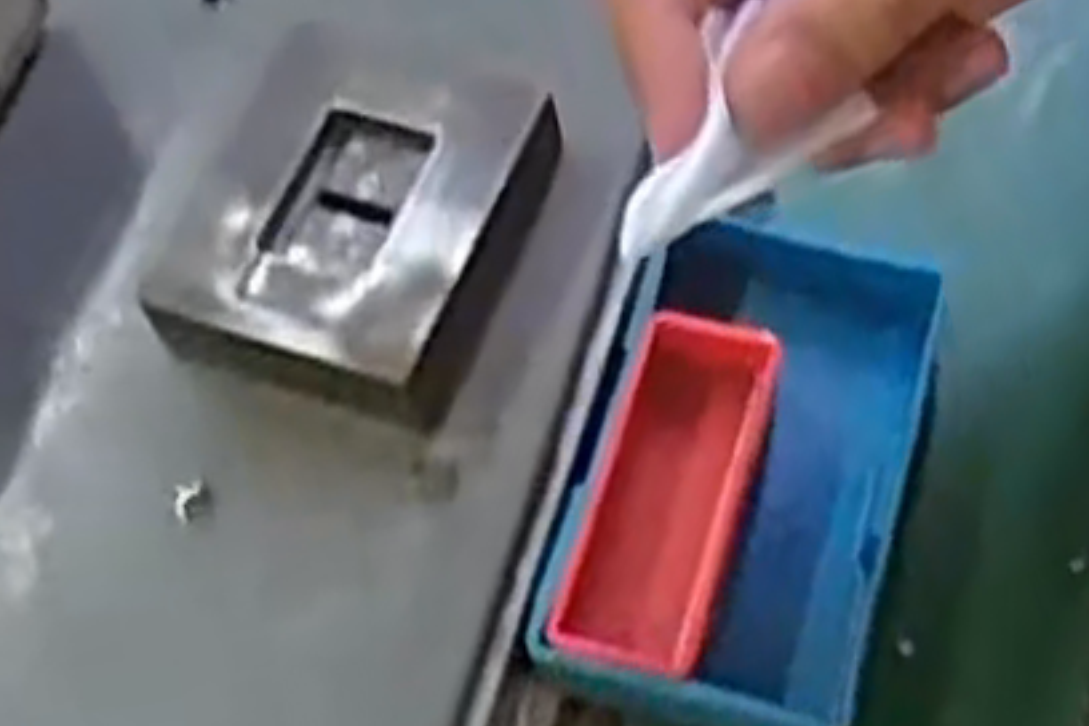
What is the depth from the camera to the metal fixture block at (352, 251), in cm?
42.7
